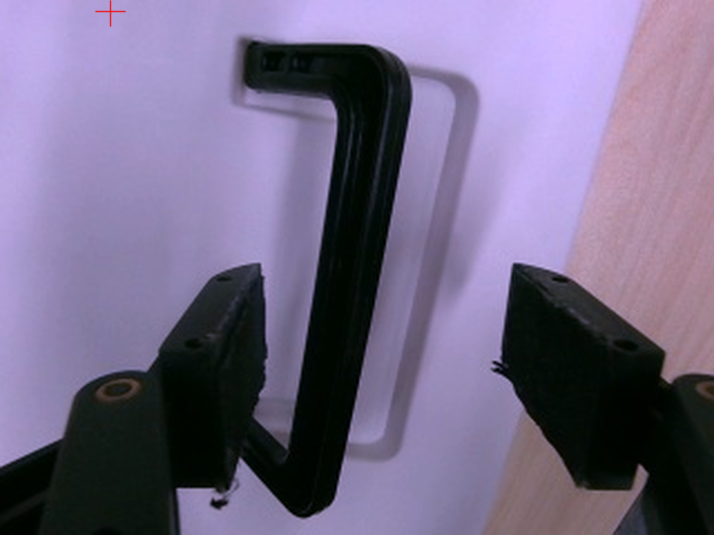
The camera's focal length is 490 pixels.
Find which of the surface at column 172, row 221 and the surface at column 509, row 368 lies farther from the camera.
The surface at column 172, row 221.
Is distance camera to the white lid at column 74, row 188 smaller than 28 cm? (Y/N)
Y.
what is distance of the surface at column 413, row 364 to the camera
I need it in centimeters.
Roughly 14.4 cm.
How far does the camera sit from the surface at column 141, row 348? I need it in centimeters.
Roughly 13.9 cm.
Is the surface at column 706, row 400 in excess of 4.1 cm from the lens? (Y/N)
Y.
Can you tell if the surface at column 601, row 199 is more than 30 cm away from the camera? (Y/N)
N.
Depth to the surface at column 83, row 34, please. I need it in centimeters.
Roughly 11.5 cm.
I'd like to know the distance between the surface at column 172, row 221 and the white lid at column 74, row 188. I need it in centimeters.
Roughly 2.7 cm.
